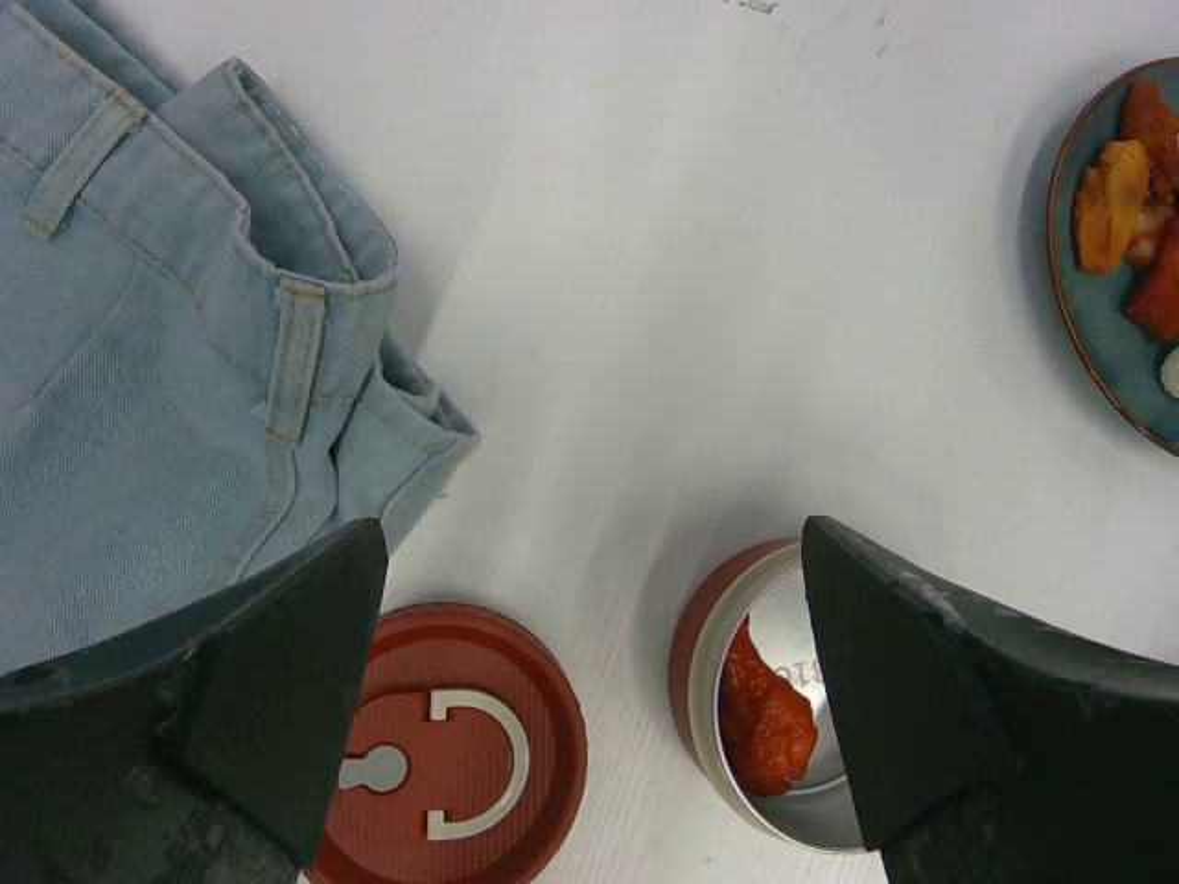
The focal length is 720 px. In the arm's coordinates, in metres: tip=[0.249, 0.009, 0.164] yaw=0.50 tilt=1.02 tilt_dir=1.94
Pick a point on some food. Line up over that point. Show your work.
Food: pixel (1111, 194)
Going straight down, the gripper lands at: (519, 533)
Offset right in the picture ≈ 0.276 m
Offset up in the picture ≈ 0.157 m
Picture right, in the arm's axes = (cos(yaw), sin(yaw)) = (cos(0.50), sin(0.50)) = (0.878, 0.479)
Picture up, in the arm's axes = (-sin(yaw), cos(yaw)) = (-0.479, 0.878)
Move = offset right × picture right + offset up × picture up = 0.276 × (0.878, 0.479) + 0.157 × (-0.479, 0.878) = (0.167, 0.270) m
New position = tip + move = (0.249, 0.009) + (0.167, 0.270) = (0.416, 0.279) m
Length of the move = √(0.167² + 0.270²) = 0.317 m
Lined up before moving (within 0.02 m)? 0.317 ≥ 0.02, so no
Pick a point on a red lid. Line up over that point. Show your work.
Red lid: pixel (461, 787)
Going straight down, the gripper lands at: (519, 533)
Offset right in the picture ≈ -0.023 m
Offset up in the picture ≈ -0.094 m
Picture right, in the arm's axes = (cos(yaw), sin(yaw)) = (cos(0.50), sin(0.50)) = (0.878, 0.479)
Picture up, in the arm's axes = (-sin(yaw), cos(yaw)) = (-0.479, 0.878)
Move = offset right × picture right + offset up × picture up = -0.023 × (0.878, 0.479) + (-0.094) × (-0.479, 0.878) = (0.025, -0.094) m
New position = tip + move = (0.249, 0.009) + (0.025, -0.094) = (0.274, -0.085) m
Length of the move = √(0.025² + (-0.094)²) = 0.097 m
Lined up before moving (within 0.02 m)? 0.097 ≥ 0.02, so no
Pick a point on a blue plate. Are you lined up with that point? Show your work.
Blue plate: pixel (1124, 360)
Going straight down, the gripper lands at: (519, 533)
Offset right in the picture ≈ 0.293 m
Offset up in the picture ≈ 0.082 m
Picture right, in the arm's axes = (cos(yaw), sin(yaw)) = (cos(0.50), sin(0.50)) = (0.878, 0.479)
Picture up, in the arm's axes = (-sin(yaw), cos(yaw)) = (-0.479, 0.878)
Move = offset right × picture right + offset up × picture up = 0.293 × (0.878, 0.479) + 0.082 × (-0.479, 0.878) = (0.218, 0.212) m
New position = tip + move = (0.249, 0.009) + (0.218, 0.212) = (0.467, 0.221) m
Length of the move = √(0.218² + 0.212²) = 0.304 m
Lined up (within 0.02 m)? 0.304 ≥ 0.02, so no
